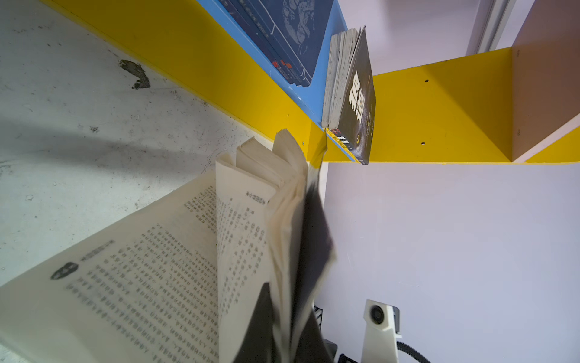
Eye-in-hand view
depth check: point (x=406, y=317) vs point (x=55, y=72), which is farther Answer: point (x=406, y=317)
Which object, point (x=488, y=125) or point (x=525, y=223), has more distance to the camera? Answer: point (x=525, y=223)
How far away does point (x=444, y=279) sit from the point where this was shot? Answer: approximately 0.550 metres
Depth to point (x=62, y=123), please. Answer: approximately 0.185 metres
